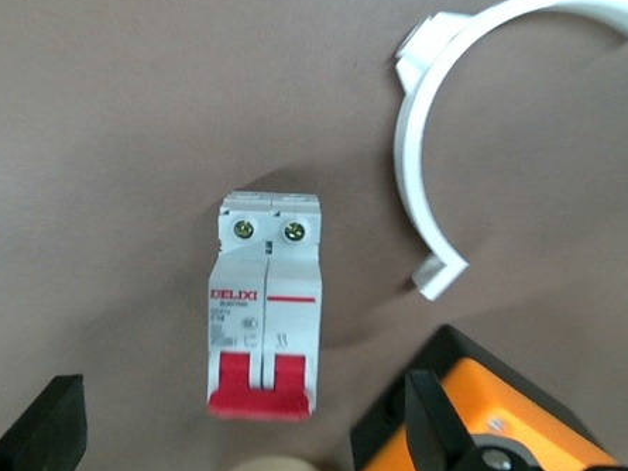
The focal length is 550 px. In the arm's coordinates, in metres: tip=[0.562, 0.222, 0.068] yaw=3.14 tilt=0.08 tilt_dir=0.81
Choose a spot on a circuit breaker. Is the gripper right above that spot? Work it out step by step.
Circuit breaker: at (266, 301)
Where the gripper would land: (248, 367)
Gap right in the image ≈ 0.005 m
Gap up in the image ≈ 0.021 m
Image right, in the arm's axes = (cos(yaw), sin(yaw)) = (cos(3.14), sin(3.14)) = (-1.000, 0.002)
Image up, in the arm's axes = (-sin(yaw), cos(yaw)) = (-0.002, -1.000)
Move = gap right * image right + gap up * image up = 0.005 * (-1.000, 0.002) + 0.021 * (-0.002, -1.000) = (-0.005, -0.021) m
New position = tip + move = (0.562, 0.222) + (-0.005, -0.021) = (0.557, 0.201) m
Length of the move = sqrt((-0.005)^2 + (-0.021)^2) = 0.022 m
Lined up (within 0.02 m)? 0.022 >= 0.02, so no
